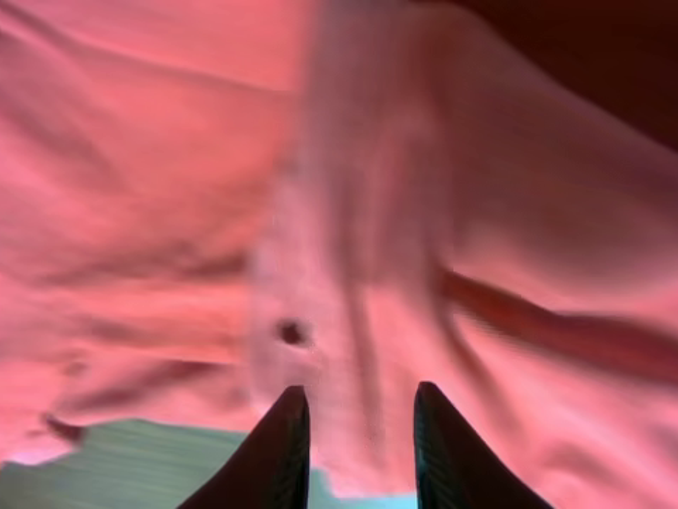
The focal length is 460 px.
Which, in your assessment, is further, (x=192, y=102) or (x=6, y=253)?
(x=6, y=253)

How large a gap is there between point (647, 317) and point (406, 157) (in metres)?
0.088

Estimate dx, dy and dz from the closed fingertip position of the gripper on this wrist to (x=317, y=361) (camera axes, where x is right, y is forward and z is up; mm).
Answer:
(-12, 67, -3)

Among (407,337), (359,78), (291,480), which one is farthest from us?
(407,337)

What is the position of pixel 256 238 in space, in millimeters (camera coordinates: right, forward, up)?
(-28, 159, 6)

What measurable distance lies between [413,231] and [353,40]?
0.057 m

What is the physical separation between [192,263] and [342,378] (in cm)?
6.8

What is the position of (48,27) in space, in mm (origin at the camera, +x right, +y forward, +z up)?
(-91, 147, 72)

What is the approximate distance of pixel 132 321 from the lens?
178 mm

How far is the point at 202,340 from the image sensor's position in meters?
0.178

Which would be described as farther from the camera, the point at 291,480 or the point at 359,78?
the point at 359,78

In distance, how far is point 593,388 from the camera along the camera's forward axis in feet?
0.467

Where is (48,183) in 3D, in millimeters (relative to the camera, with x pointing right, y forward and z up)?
(-101, 164, 25)

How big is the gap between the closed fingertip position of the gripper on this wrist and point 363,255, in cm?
6.2

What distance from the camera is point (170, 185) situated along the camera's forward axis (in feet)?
0.518

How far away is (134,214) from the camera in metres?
0.163

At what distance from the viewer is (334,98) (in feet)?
0.441

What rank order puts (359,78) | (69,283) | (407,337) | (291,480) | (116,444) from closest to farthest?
1. (291,480)
2. (359,78)
3. (407,337)
4. (69,283)
5. (116,444)

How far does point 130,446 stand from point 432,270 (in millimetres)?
185

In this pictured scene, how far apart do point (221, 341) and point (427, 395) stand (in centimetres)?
10.9

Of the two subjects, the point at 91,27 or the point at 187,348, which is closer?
the point at 91,27

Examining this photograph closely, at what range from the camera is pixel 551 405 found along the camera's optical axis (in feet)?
0.488

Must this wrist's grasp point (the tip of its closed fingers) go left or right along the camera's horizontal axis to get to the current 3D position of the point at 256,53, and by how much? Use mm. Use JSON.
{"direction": "left", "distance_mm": 28}

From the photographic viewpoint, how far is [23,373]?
7.41 inches

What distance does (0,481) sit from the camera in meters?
0.274

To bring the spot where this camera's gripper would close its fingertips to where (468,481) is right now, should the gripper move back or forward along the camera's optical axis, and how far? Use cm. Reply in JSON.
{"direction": "back", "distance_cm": 3.5}

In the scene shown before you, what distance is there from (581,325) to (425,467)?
0.311ft
